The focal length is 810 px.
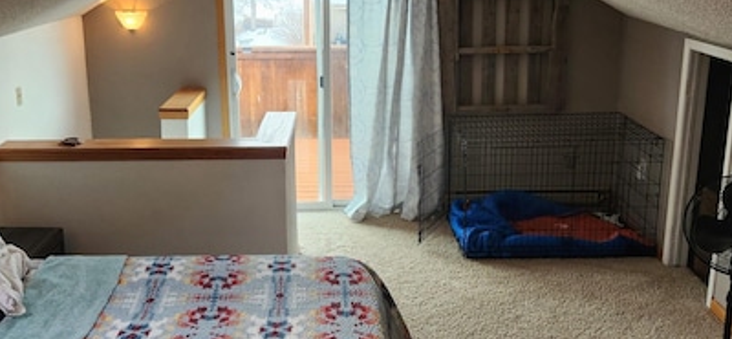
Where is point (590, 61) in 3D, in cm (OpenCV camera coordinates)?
(153, -75, 570)

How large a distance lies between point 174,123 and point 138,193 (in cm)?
112

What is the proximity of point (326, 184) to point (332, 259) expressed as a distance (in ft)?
8.61

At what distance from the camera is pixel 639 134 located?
211 inches

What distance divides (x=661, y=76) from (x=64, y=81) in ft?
12.1

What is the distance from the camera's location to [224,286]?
117 inches

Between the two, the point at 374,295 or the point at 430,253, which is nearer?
the point at 374,295

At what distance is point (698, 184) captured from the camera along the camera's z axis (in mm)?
4738

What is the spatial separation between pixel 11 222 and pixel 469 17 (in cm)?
326

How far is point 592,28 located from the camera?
5.63 meters

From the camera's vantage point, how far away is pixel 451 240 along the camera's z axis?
5295 millimetres

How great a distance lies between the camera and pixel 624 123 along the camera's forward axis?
565cm

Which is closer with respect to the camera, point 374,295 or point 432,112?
point 374,295

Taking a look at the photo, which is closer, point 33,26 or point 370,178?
point 33,26

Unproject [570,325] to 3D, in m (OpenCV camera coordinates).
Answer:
(1.01, 0.77, 4.15)

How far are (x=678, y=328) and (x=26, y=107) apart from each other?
3.58m

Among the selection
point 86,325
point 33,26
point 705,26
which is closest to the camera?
point 86,325

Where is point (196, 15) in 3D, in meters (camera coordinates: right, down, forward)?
(-1.17, -1.06, 5.46)

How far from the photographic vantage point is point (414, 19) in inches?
214

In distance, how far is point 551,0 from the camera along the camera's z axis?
5.54 metres

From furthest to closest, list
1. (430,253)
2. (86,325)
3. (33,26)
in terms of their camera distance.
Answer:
(430,253), (33,26), (86,325)

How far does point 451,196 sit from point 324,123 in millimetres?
1052

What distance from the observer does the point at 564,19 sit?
5542 millimetres
